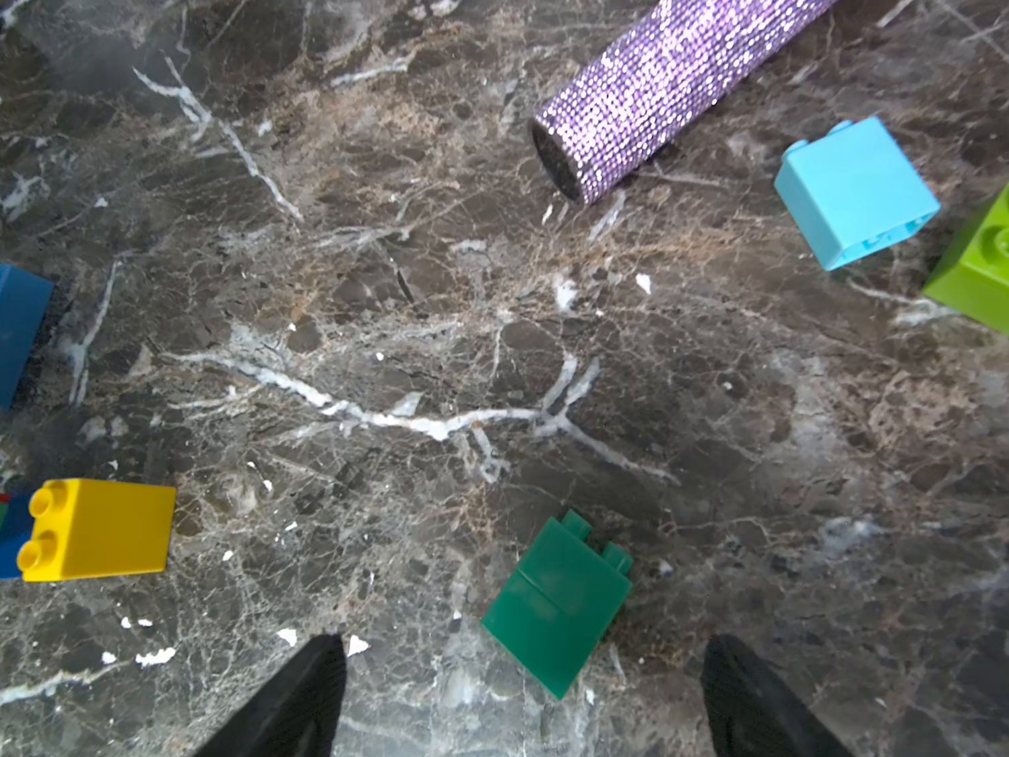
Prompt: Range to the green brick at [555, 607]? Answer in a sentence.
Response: The green brick at [555, 607] is at a depth of 14.0 cm.

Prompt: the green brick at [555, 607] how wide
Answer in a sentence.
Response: The real width of the green brick at [555, 607] is roughly 3.1 cm.

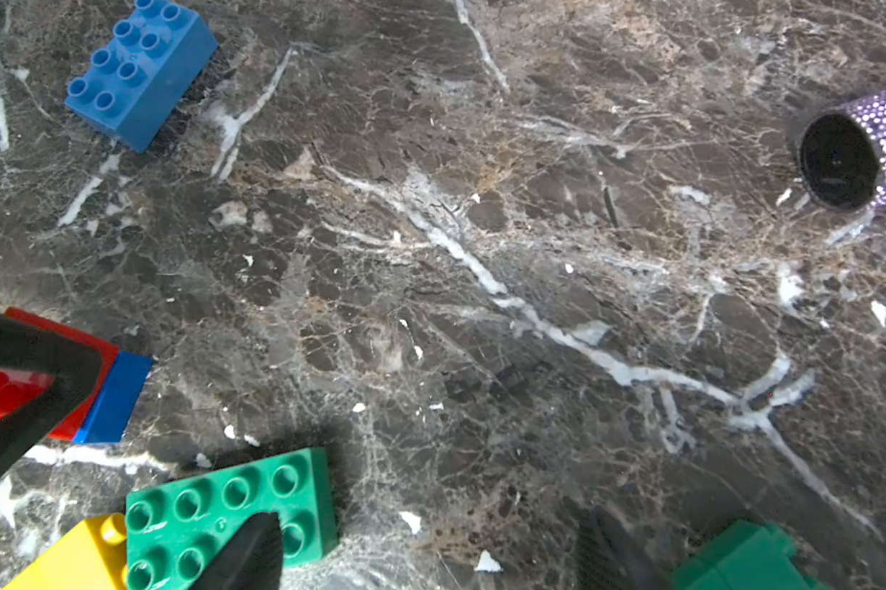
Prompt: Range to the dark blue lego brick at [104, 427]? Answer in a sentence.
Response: The dark blue lego brick at [104, 427] is at a depth of 17.5 cm.

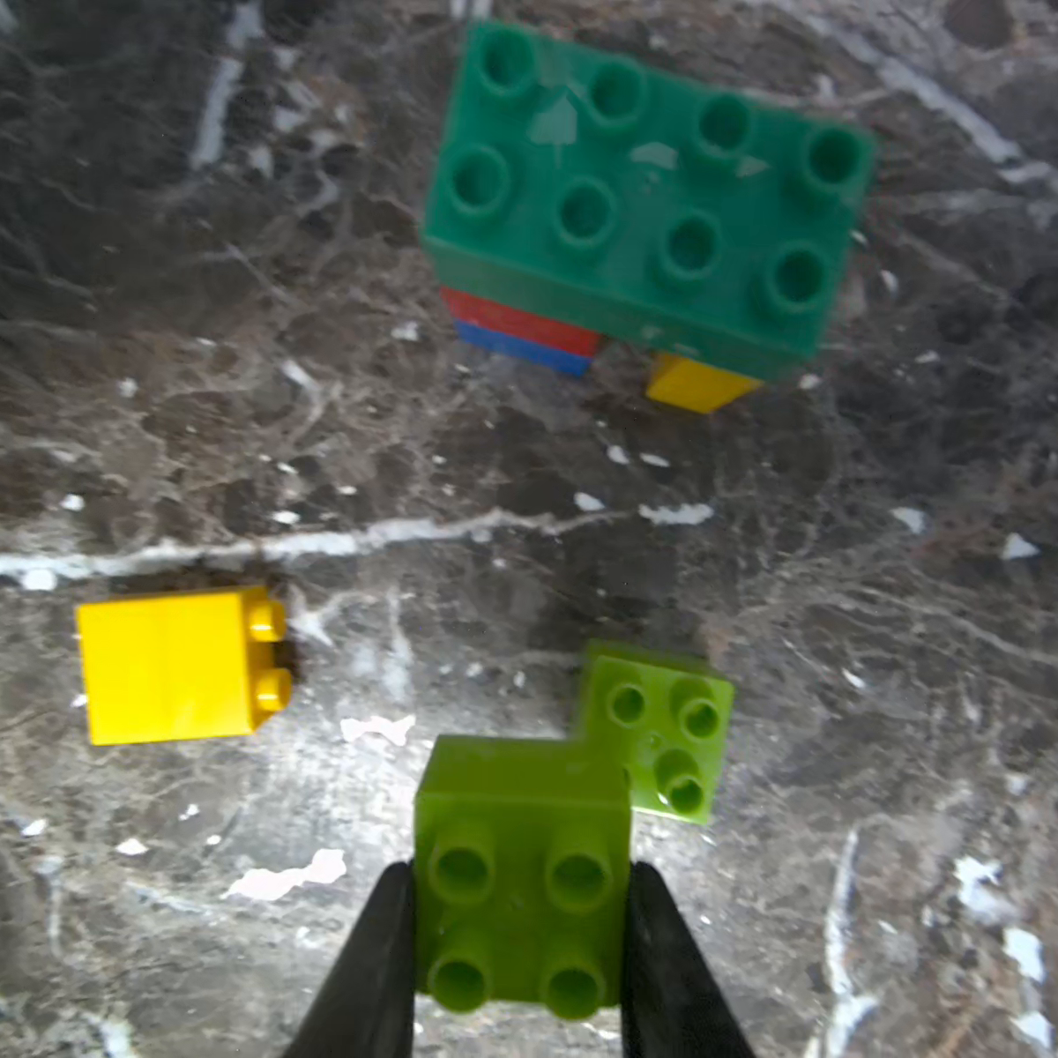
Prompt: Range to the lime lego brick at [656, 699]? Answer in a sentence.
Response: The lime lego brick at [656, 699] is at a depth of 13.2 cm.

